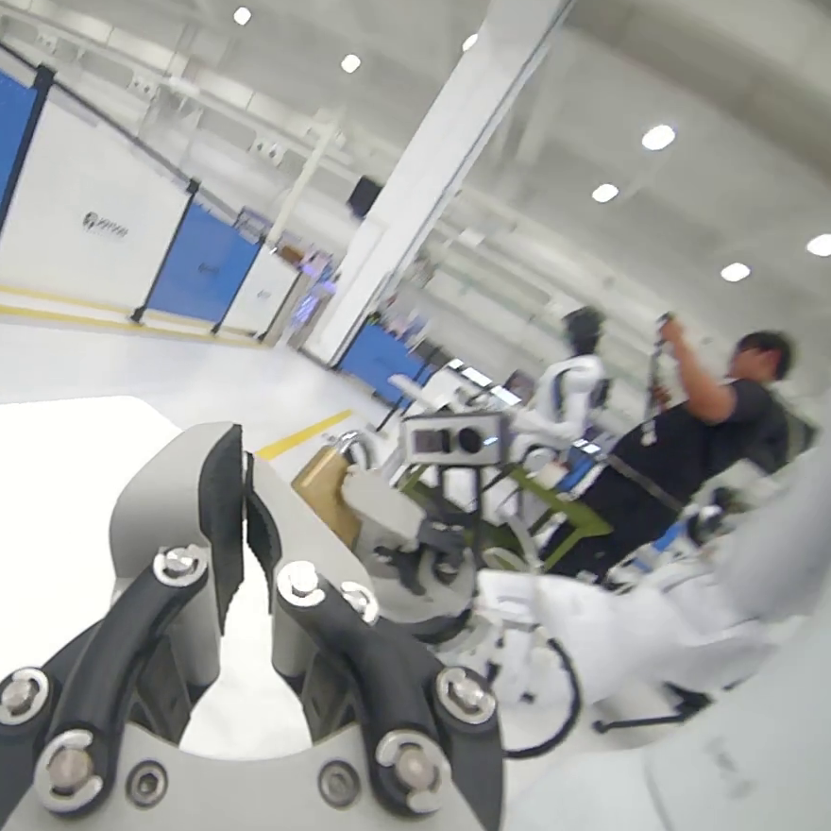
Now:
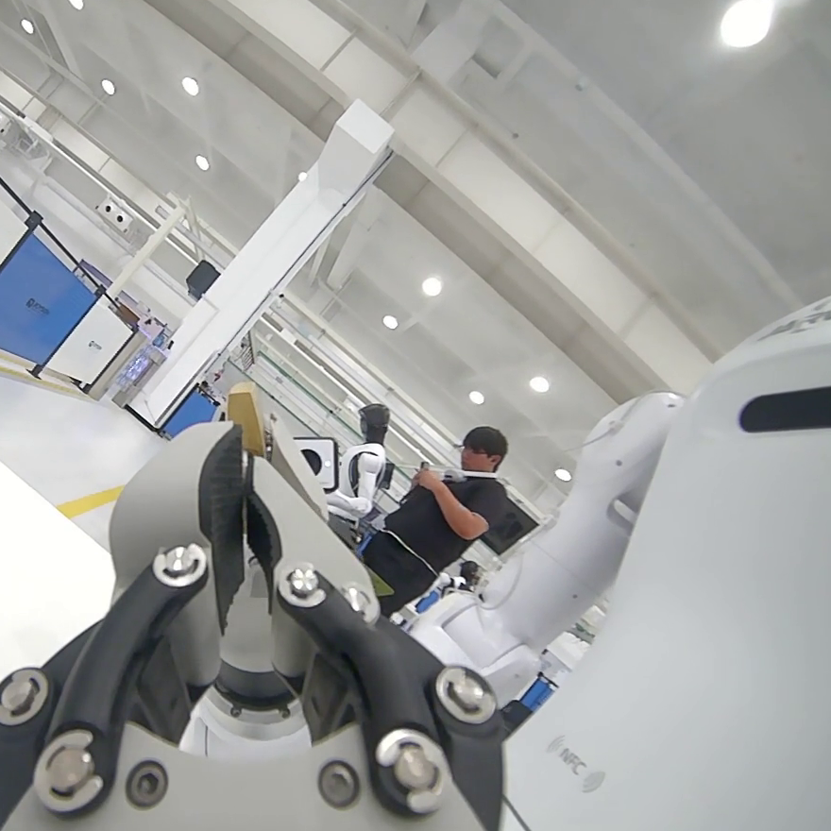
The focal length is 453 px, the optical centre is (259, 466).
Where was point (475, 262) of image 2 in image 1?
[716, 96]
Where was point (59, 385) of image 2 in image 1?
[236, 340]
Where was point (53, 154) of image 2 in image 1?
[201, 107]
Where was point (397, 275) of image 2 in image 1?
[607, 133]
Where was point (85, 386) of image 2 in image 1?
[260, 336]
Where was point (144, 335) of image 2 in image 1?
[310, 274]
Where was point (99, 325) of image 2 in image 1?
[265, 273]
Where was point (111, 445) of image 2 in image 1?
[288, 391]
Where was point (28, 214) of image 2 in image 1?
[187, 182]
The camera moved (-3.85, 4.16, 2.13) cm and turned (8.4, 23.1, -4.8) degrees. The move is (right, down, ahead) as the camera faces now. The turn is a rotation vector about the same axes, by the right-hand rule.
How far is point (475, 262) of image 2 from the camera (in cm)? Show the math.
Same point in image 1: (716, 96)
Lens distortion: too large to triangulate
Depth by eye: about 445.2 cm
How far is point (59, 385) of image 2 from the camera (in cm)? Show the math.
Same point in image 1: (236, 340)
Lens distortion: small
With the camera's turn undone = (236, 340) rotated by (-8.4, -23.1, 4.8) degrees = (51, 391)
Disparity in x = 51 - 59 = -8 px, too small to triangulate
Depth by eye: about 473.6 cm
